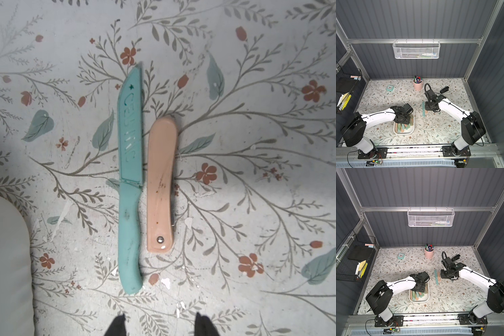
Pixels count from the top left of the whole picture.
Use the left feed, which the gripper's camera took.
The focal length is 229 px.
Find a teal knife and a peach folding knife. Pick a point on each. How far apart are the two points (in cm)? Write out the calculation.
Teal knife: pixel (130, 210), depth ≈ 18.7 cm
Peach folding knife: pixel (160, 189), depth ≈ 17.9 cm
Difference across the image ≈ 3.0 cm
Depth difference = 18.7 - 17.9 = 0.8 cm
Distance = √(difference across the image² + depth difference²) = √(3.0² + 0.8²) = 3.1 cm
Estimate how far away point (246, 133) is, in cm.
17.4
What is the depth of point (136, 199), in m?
0.19
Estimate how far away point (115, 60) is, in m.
0.19
